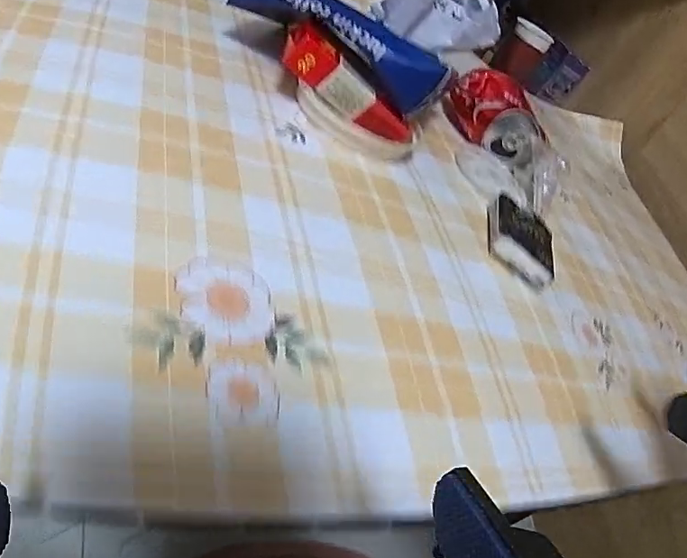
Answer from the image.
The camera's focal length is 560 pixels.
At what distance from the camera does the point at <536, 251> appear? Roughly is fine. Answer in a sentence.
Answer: The range from the camera to the point at <536, 251> is 34 centimetres.
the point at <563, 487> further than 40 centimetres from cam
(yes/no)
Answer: no
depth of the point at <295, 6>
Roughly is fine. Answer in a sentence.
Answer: The distance from the camera to the point at <295, 6> is 31 centimetres.
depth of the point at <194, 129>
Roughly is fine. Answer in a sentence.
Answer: From the lens, the point at <194, 129> is about 26 centimetres away.
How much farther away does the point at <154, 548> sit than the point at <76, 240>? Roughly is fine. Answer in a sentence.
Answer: Taking the point at <76, 240> as the reference, the point at <154, 548> is farther away by 39 centimetres.
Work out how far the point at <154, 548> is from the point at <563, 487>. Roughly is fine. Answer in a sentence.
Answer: Going straight from the point at <154, 548> to the point at <563, 487> covers 51 centimetres.
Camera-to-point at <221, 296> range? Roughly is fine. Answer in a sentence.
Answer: From the lens, the point at <221, 296> is about 20 centimetres away.
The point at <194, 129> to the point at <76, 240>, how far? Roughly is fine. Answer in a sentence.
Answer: Taking depth into account, the point at <194, 129> and the point at <76, 240> are 10 centimetres apart.
